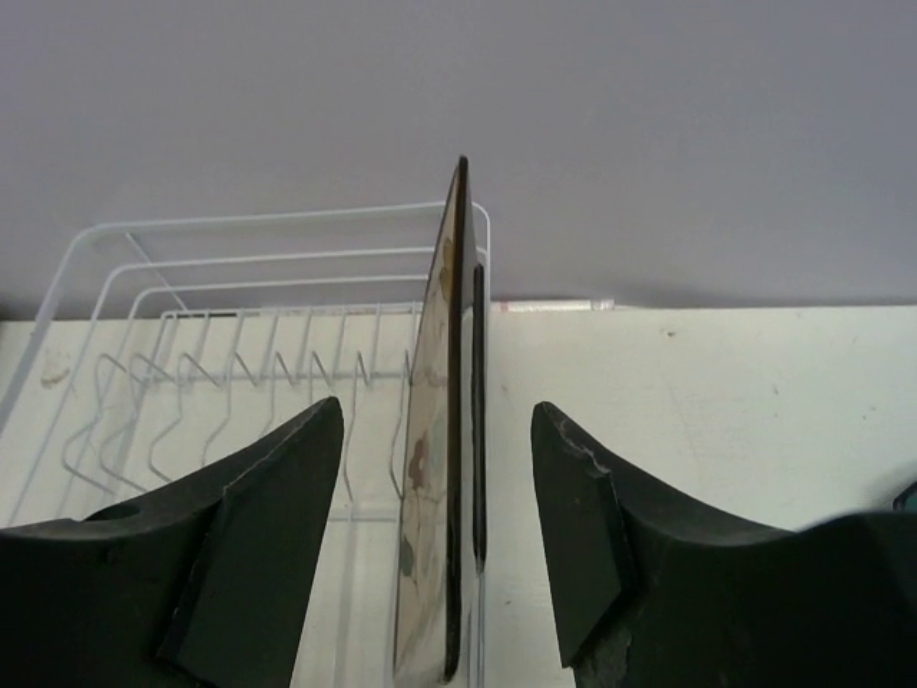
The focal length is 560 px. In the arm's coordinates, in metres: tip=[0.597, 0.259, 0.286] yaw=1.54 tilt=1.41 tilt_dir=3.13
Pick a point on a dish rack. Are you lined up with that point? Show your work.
Dish rack: at (218, 326)
Spot straight below the gripper: (504, 569)
Offset right in the picture ≈ -0.234 m
Offset up in the picture ≈ 0.195 m
Picture right, in the arm's axes = (cos(yaw), sin(yaw)) = (cos(1.54), sin(1.54)) = (0.031, 1.000)
Picture up, in the arm's axes = (-sin(yaw), cos(yaw)) = (-1.000, 0.031)
Move = offset right × picture right + offset up × picture up = -0.234 × (0.031, 1.000) + 0.195 × (-1.000, 0.031) = (-0.202, -0.228) m
Goal = tip + move = (0.597, 0.259) + (-0.202, -0.228) = (0.395, 0.031) m
Distance to move = √((-0.202)² + (-0.228)²) = 0.305 m
Lined up (within 0.02 m)? 0.305 ≥ 0.02, so no
